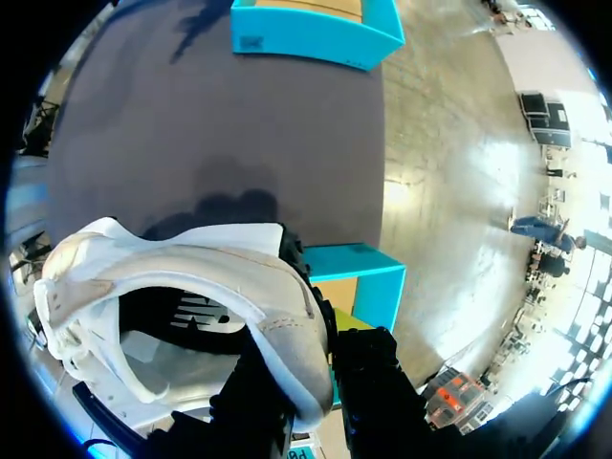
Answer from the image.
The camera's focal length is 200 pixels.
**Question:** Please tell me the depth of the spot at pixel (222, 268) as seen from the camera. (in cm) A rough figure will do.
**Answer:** Estimated at 8 cm.

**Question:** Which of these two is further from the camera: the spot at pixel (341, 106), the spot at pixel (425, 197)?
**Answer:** The spot at pixel (425, 197) sits farther back.

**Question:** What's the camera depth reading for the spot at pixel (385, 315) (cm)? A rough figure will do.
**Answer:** 35 cm from the camera.

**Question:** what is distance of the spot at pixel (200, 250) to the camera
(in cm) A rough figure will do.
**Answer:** The camera is 9 cm from the spot at pixel (200, 250).

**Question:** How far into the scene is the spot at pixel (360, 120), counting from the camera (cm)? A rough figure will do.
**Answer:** About 37 cm from the camera.

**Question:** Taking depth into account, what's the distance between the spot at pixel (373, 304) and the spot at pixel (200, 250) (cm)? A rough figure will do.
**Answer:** Best guess: 37 cm.

